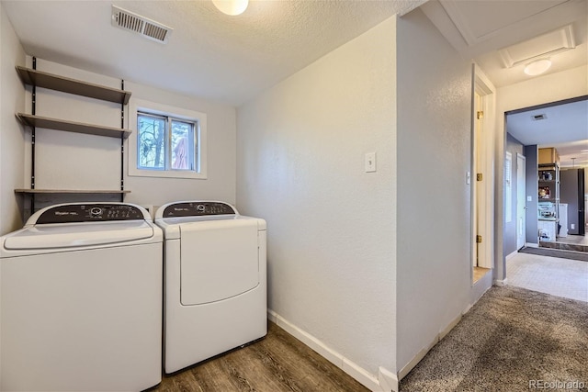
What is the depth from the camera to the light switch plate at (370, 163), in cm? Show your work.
Edges: (370, 152), (370, 172)
Real span across the line of sight ≈ 12.2 cm
Span in pixels = 172 - 152 = 20 px
Focal length ≈ 250 px
Distance from the camera = focal length × real span / span in pixels = 250 × 12.2 / 20 = 152.5 cm
